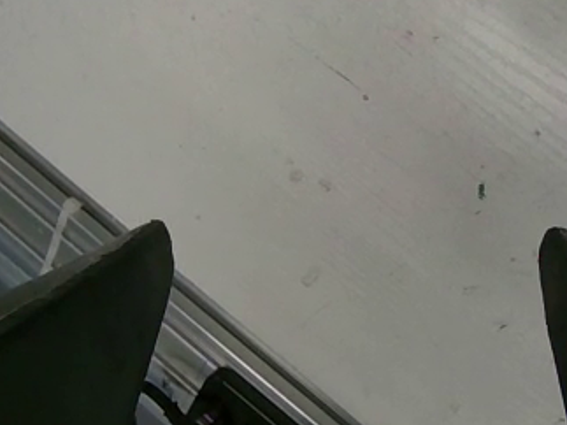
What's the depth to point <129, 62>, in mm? About 346 mm.
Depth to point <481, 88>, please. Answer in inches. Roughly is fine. About 10 in.
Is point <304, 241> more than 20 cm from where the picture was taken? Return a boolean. True
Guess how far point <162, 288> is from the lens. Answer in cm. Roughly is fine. About 15 cm.
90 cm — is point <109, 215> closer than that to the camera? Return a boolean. True
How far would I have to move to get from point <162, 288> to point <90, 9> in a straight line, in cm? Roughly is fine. About 24 cm.
